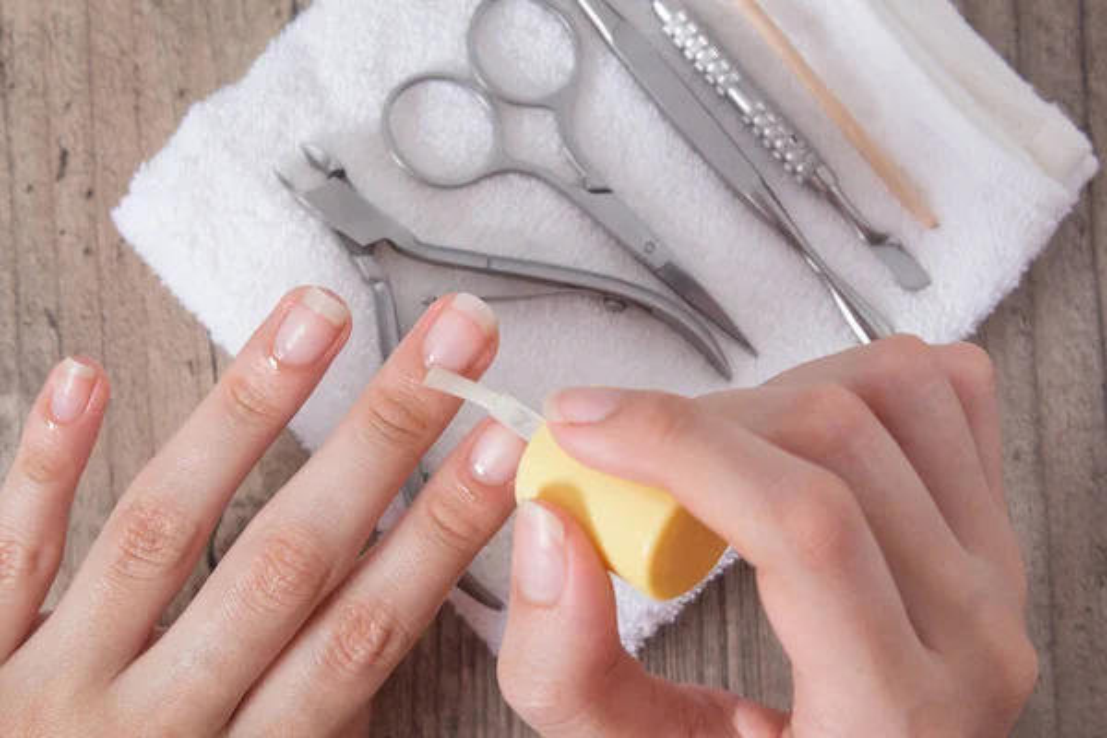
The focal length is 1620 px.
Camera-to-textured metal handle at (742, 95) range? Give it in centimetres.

34.8 centimetres.

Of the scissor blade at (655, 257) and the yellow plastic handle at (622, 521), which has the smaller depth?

The yellow plastic handle.

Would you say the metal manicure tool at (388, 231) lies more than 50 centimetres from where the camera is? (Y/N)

N.

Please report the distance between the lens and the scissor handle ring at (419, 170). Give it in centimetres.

34.8 centimetres.

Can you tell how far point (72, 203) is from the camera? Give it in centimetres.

35.0 centimetres.

